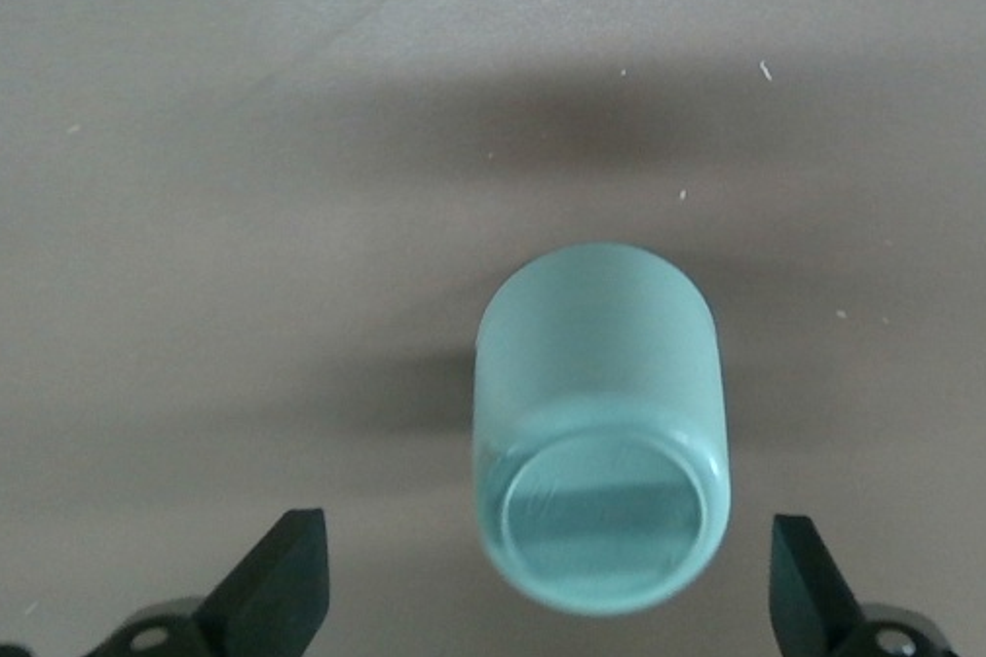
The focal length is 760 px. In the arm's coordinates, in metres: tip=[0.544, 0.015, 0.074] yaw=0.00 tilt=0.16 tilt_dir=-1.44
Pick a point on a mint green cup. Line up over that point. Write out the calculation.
Mint green cup: pixel (599, 435)
Where the gripper would land: (557, 533)
Gap right in the picture ~ 0.010 m
Gap up in the picture ~ 0.027 m
Picture right, in the arm's axes = (cos(yaw), sin(yaw)) = (cos(0.00), sin(0.00)) = (1.000, 0.000)
Picture up, in the arm's axes = (-sin(yaw), cos(yaw)) = (0.000, 1.000)
Move = gap right * picture right + gap up * picture up = 0.010 * (1.000, 0.000) + 0.027 * (0.000, 1.000) = (0.010, 0.027) m
Target = tip + move = (0.544, 0.015) + (0.010, 0.027) = (0.554, 0.042) m
Length of the move = sqrt(0.010**2 + 0.027**2) = 0.029 m
Lined up to begin with (within 0.02 m)? 0.029 >= 0.02, so no
